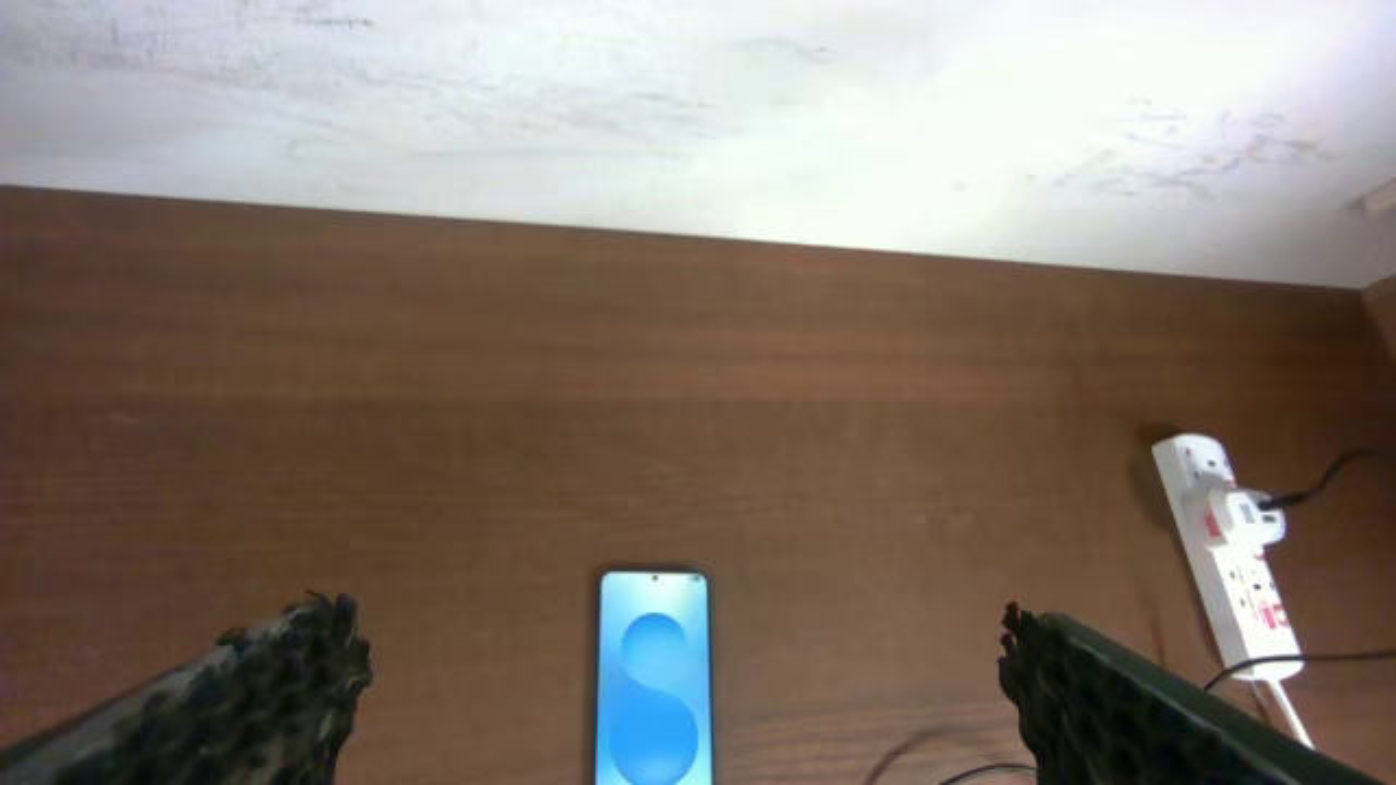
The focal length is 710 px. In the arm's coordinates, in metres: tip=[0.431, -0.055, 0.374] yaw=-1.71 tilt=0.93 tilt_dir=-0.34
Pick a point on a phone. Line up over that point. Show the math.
Phone: pixel (651, 635)
Spot straight below the gripper: (527, 710)
Error right in the image ≈ 0.073 m
Error up in the image ≈ 0.046 m
Image right, in the arm's axes = (cos(yaw), sin(yaw)) = (cos(-1.71), sin(-1.71)) = (-0.139, -0.990)
Image up, in the arm's axes = (-sin(yaw), cos(yaw)) = (0.990, -0.139)
Move = error right · image right + error up · image up = 0.073 · (-0.139, -0.990) + 0.046 · (0.990, -0.139) = (0.035, -0.079) m
Goal = tip + move = (0.431, -0.055) + (0.035, -0.079) = (0.466, -0.134) m
Length of the move = √(0.035² + (-0.079)²) = 0.086 m
Already lined up (within 0.02 m)? 0.086 ≥ 0.02, so no
